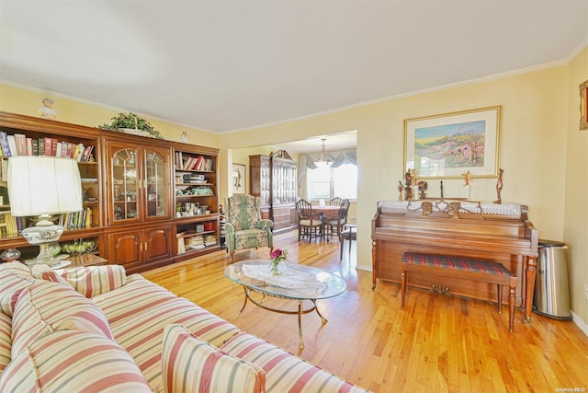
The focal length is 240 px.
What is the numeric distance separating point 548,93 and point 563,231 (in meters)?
1.39

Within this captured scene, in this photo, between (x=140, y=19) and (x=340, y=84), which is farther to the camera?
(x=340, y=84)

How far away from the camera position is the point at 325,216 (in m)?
5.36

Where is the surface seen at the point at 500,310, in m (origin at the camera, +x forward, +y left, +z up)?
(2.27, -1.98, -1.09)

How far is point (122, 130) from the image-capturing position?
318 centimetres

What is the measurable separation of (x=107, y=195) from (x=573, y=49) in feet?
16.9

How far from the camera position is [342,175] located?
7012 mm

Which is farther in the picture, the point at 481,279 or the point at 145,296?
the point at 481,279

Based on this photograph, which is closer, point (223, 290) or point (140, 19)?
point (140, 19)

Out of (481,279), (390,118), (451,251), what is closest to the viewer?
(481,279)

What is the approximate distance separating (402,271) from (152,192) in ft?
11.7

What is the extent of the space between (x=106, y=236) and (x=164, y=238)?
762 mm

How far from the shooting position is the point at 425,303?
2484 mm

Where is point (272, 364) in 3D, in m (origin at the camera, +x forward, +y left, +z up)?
(1.04, 0.09, -0.73)

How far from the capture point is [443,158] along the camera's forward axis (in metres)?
2.89

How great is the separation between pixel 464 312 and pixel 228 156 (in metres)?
4.62

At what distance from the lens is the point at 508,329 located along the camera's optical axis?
6.59 feet

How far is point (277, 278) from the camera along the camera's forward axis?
82.3 inches

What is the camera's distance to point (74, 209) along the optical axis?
185 centimetres

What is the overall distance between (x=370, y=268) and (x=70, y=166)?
350 centimetres

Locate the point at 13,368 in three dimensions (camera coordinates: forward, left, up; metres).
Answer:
(0.56, 0.67, -0.41)

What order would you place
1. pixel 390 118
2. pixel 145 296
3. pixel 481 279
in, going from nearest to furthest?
pixel 145 296 → pixel 481 279 → pixel 390 118

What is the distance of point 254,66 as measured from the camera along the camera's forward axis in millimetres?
2389
